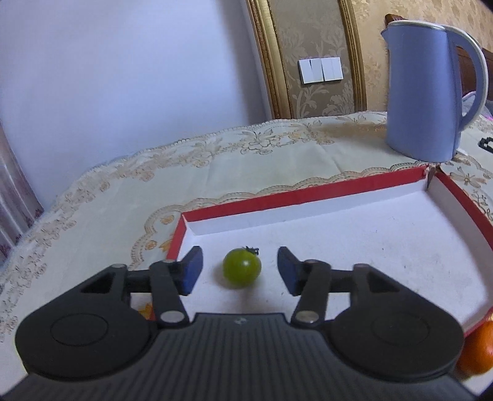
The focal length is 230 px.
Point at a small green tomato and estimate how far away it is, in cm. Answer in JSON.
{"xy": [242, 271], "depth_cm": 17.8}
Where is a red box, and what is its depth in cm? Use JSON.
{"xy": [308, 192], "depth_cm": 23.8}
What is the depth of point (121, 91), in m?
0.73
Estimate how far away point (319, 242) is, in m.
0.21
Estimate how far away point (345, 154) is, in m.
0.35
